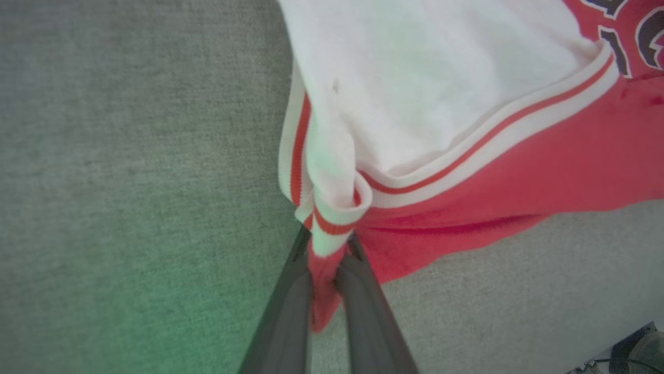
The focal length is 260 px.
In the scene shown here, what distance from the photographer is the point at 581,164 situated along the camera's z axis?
0.108 metres

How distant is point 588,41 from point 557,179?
5.5 centimetres

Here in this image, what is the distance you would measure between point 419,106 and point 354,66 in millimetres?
25

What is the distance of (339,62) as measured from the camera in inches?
2.98

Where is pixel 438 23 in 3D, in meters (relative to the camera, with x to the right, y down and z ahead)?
(0.034, -0.050, 0.079)

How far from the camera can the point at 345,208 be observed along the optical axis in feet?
0.228

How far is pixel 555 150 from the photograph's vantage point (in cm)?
10.4

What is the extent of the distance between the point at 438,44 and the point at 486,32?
2.0 centimetres

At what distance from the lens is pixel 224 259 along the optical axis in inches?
3.34

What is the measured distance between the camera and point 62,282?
0.074 meters

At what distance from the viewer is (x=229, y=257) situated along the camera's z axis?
0.085 m

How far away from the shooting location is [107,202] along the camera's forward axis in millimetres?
75

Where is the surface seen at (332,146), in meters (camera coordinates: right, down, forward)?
(0.000, -0.009, 0.073)

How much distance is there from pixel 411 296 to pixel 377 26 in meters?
0.101

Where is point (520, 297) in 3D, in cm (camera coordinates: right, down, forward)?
(9.4, 5.8, 12.3)

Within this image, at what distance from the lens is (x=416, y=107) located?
0.272 feet

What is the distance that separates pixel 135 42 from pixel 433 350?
164 mm

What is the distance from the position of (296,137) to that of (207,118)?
28mm
